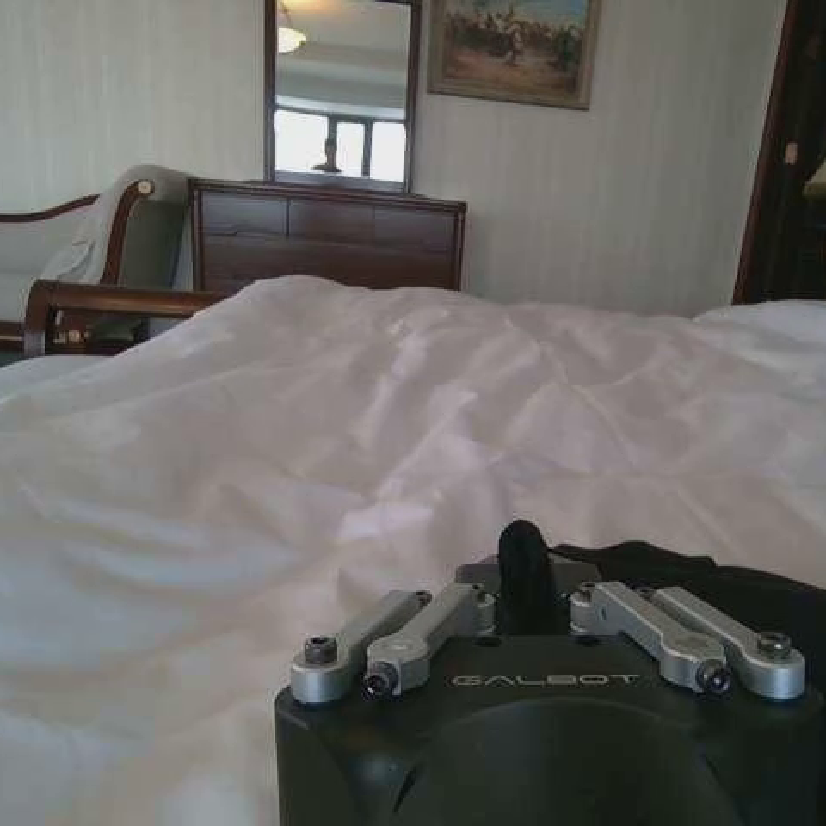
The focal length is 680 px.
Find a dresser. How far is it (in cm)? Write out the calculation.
Pixel: (257, 231)
Opposite edges: (194, 234), (462, 249)
Span in the image = √((462 − 194)² + (249 − 234)²) = 268 px
True span ≈ 113.3 cm
Depth = focal length × true span / span in the image = 680 × 113.3 / 268 = 287.5 cm
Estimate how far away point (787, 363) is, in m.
0.996
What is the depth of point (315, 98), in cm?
317.4
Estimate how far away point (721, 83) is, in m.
3.447
